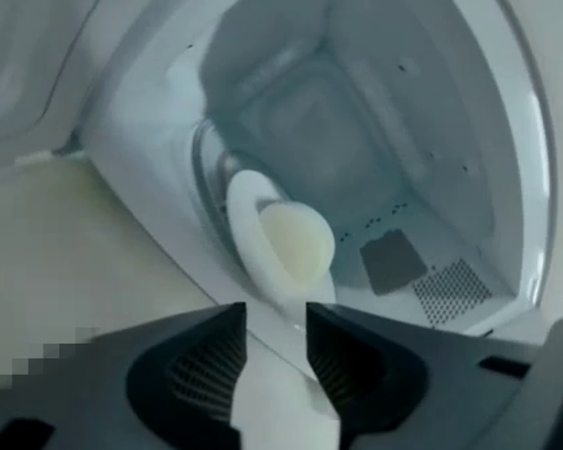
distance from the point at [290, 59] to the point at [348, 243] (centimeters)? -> My estimate is 29.6 centimeters.
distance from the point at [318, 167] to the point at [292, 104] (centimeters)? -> My estimate is 11.1 centimeters.
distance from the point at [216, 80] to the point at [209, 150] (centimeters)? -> My estimate is 8.9 centimeters.
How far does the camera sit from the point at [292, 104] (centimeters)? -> 28.3 centimeters, roughly.
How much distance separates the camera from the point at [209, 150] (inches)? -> About 6.4 inches from the camera.
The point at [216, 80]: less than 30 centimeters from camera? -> yep
